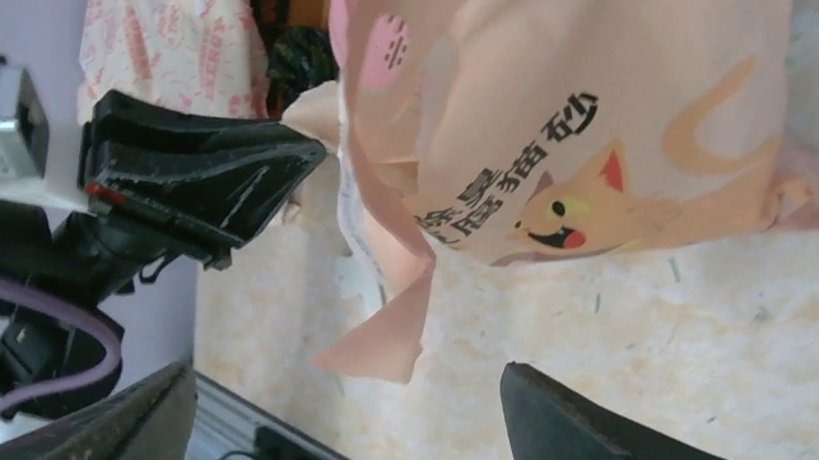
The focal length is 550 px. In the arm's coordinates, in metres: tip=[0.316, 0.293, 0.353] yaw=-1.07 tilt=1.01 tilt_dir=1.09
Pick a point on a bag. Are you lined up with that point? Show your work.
Bag: at (566, 111)
Going straight down, the gripper lands at: (658, 292)
Error right in the picture ≈ 0.003 m
Error up in the picture ≈ 0.093 m
Picture right, in the arm's axes = (cos(yaw), sin(yaw)) = (cos(-1.07), sin(-1.07)) = (0.480, -0.877)
Picture up, in the arm's axes = (-sin(yaw), cos(yaw)) = (0.877, 0.480)
Move = error right × picture right + error up × picture up = 0.003 × (0.480, -0.877) + 0.093 × (0.877, 0.480) = (0.083, 0.042) m
Goal = tip + move = (0.316, 0.293) + (0.083, 0.042) = (0.399, 0.335) m
Distance to move = √(0.083² + 0.042²) = 0.093 m
Lined up (within 0.02 m)? 0.093 ≥ 0.02, so no
